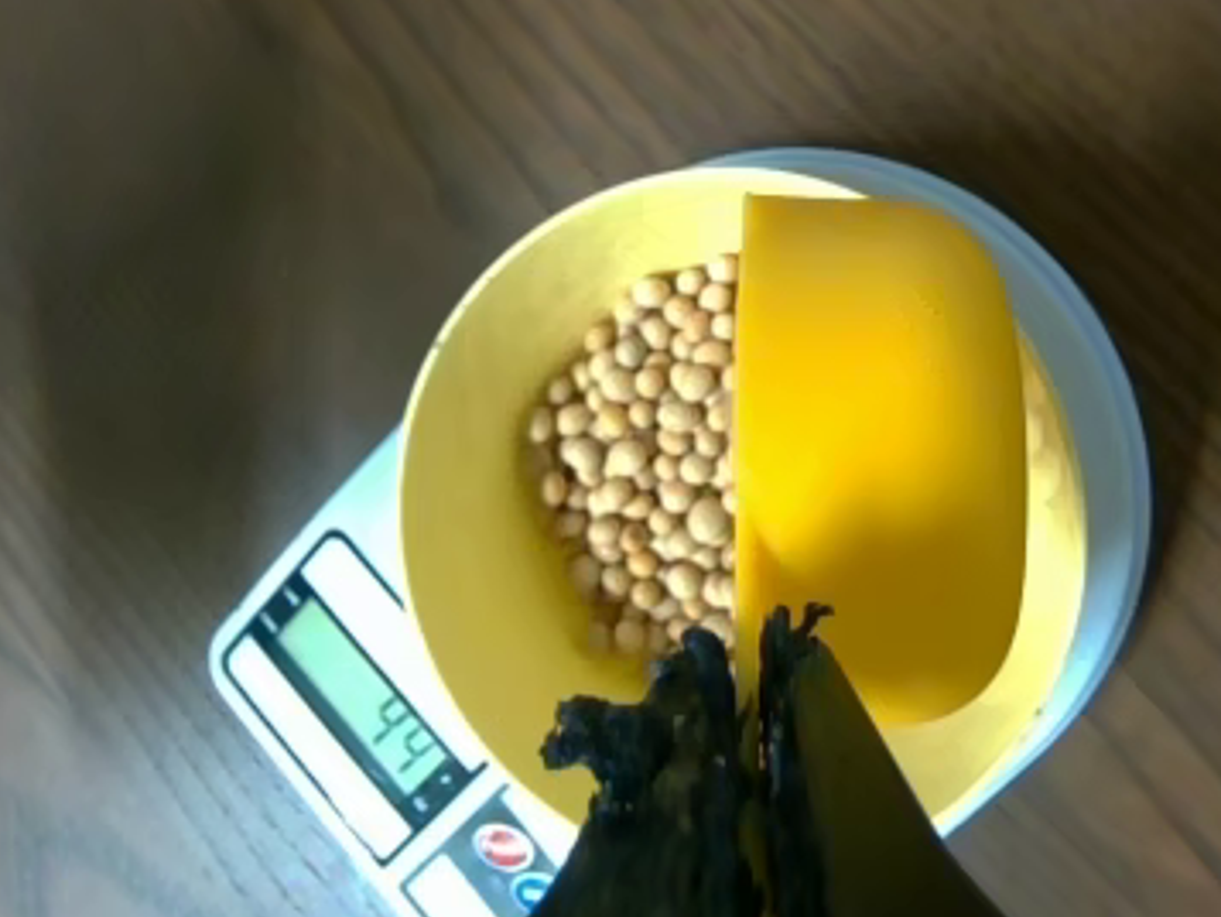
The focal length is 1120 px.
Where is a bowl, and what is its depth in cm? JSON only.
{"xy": [501, 617], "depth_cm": 21.0}
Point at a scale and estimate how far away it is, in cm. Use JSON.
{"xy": [456, 843], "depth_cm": 26.6}
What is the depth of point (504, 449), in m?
0.22
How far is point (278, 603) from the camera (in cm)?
27.6
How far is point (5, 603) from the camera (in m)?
0.32
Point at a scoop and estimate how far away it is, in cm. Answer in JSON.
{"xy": [880, 480], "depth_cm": 11.4}
